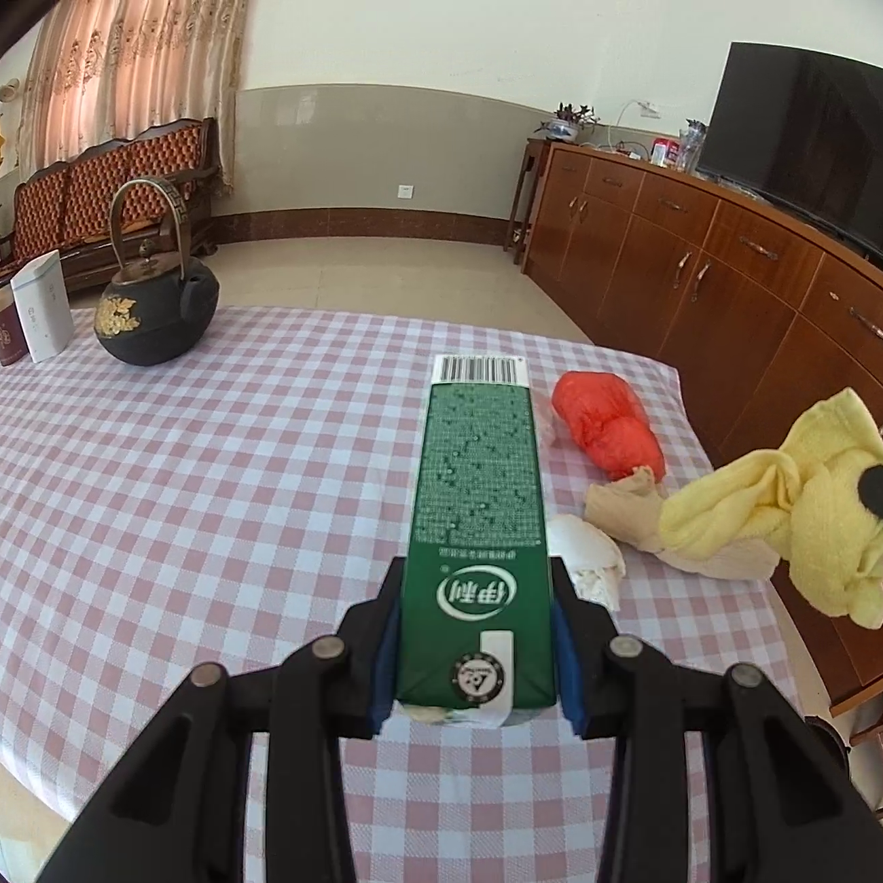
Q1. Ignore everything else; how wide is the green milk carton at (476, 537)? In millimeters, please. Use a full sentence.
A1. The real-world width of the green milk carton at (476, 537) is close to 36 mm.

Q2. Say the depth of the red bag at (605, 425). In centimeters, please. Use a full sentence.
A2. The red bag at (605, 425) sits 29.1 cm from the camera.

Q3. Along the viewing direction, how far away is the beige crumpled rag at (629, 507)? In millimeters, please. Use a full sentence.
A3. Looking through the camera, the beige crumpled rag at (629, 507) is about 250 mm away.

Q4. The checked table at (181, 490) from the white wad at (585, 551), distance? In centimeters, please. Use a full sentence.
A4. The estimated distance from the white wad at (585, 551) to the checked table at (181, 490) is 26.4 cm.

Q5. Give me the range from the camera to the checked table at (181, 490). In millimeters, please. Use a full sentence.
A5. Looking through the camera, the checked table at (181, 490) is about 234 mm away.

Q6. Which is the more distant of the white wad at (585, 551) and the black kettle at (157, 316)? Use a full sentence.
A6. Comparing how far the white wad at (585, 551) and the black kettle at (157, 316) are from the camera, the farther is the black kettle.

